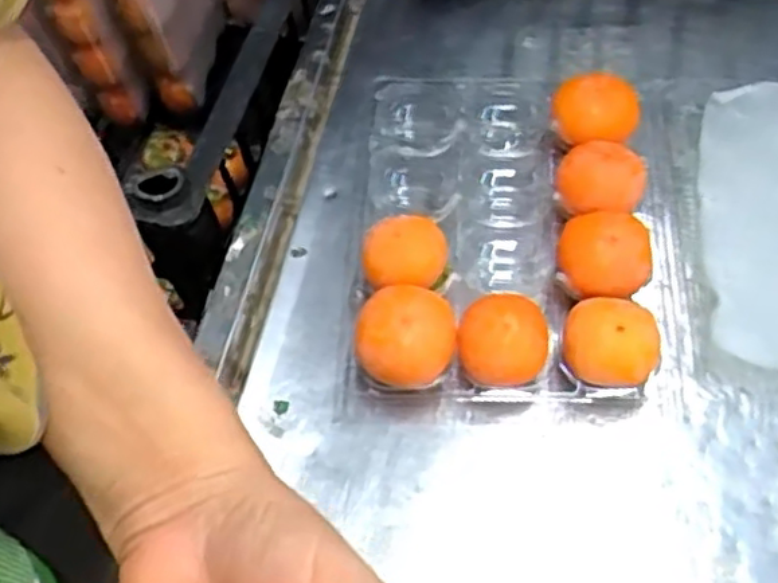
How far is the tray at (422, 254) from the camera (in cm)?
47.7
